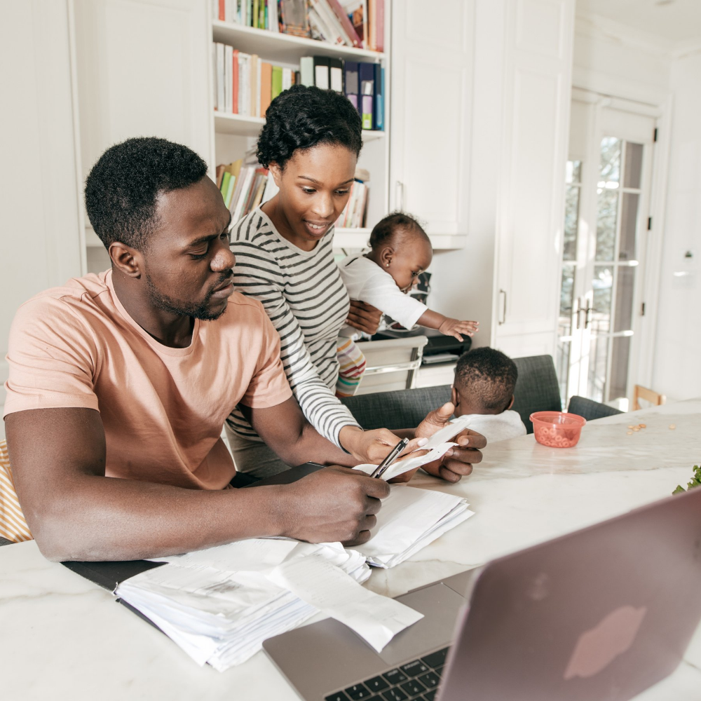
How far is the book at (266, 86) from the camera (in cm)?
259.6
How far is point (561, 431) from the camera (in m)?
1.380
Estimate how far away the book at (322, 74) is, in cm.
269.1
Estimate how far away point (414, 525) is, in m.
0.938
